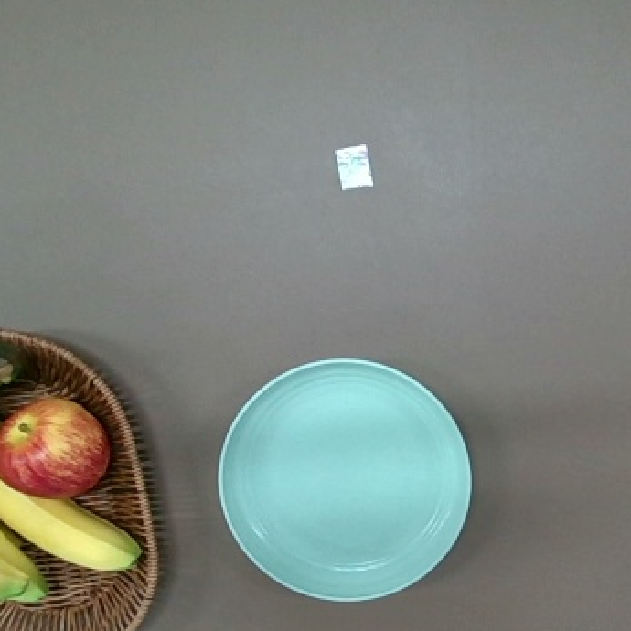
What's the actual width across the pale mint-green plate seen at column 344, row 458, in inches? Leave out the unit.
7.7
Give the 3D distance separating the pale mint-green plate seen at column 344, row 458 and the small white scrap seen at column 353, row 160. Report lengths in inches. Leave out the unit.
9.1
How far does the camera sit from the pale mint-green plate seen at column 344, row 458, in inches? Leave out the unit.
22.6
